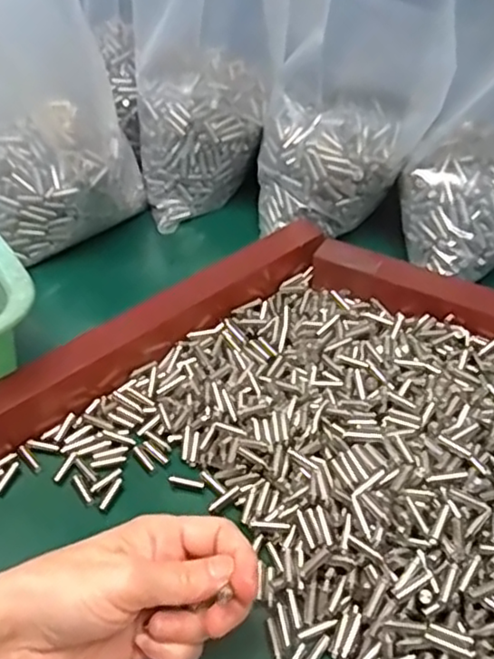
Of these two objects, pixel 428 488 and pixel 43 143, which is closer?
pixel 428 488

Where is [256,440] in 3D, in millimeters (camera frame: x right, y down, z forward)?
(6, 66, 377)

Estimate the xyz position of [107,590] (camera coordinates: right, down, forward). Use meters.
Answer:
(-0.058, 0.109, 0.264)

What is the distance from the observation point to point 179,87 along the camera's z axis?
522 millimetres

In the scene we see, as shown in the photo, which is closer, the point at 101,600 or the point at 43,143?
the point at 101,600

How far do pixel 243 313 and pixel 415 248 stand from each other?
0.14 meters

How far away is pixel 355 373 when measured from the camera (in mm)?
399

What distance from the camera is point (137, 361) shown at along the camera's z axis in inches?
17.10

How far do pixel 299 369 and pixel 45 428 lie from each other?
0.17 metres

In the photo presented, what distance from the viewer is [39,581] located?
0.866 feet

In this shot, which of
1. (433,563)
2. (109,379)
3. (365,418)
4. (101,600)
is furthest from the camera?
(109,379)

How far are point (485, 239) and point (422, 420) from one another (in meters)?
0.17

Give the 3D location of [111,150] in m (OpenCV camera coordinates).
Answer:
(-0.107, -0.141, 0.507)

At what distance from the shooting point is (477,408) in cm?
37.0

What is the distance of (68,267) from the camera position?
54.0cm

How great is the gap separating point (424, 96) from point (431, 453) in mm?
257

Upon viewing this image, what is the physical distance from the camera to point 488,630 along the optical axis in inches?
11.23

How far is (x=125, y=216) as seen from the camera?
1.816 ft

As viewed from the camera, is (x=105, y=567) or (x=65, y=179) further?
(x=65, y=179)

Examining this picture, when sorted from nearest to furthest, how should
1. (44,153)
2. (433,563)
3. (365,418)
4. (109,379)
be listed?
(433,563)
(365,418)
(109,379)
(44,153)

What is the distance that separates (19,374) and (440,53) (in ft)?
1.12

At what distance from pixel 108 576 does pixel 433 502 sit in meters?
0.16

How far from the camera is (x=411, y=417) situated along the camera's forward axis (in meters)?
0.37
